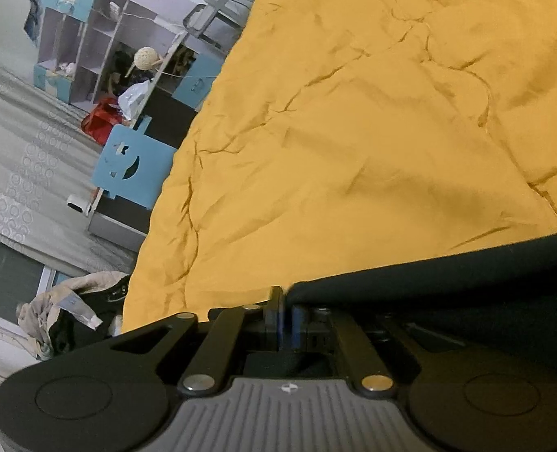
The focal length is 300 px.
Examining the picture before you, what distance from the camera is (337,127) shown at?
254mm

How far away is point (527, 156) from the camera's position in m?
0.123

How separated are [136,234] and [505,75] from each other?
193.1cm

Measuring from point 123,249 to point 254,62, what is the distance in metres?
1.896

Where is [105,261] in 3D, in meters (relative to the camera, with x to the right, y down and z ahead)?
(-1.203, 0.254, 1.868)

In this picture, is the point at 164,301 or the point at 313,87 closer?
the point at 313,87

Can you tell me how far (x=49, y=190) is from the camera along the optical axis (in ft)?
5.561

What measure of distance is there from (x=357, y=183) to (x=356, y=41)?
20.1 centimetres

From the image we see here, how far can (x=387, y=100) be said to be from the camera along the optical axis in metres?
0.221

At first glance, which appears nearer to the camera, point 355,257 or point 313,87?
point 355,257

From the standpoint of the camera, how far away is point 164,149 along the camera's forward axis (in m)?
1.487

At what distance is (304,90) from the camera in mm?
323

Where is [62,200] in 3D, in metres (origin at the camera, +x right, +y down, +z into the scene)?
(-1.532, -0.171, 1.748)

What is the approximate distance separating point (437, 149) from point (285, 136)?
175mm

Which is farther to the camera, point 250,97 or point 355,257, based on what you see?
point 250,97

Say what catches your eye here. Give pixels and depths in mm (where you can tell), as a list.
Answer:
- pants [470, 284]
- orange cover [369, 134]: 222 mm
- blue chair [131, 162]: 1413 mm

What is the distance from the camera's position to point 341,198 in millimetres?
220

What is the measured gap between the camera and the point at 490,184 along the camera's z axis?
0.136 m
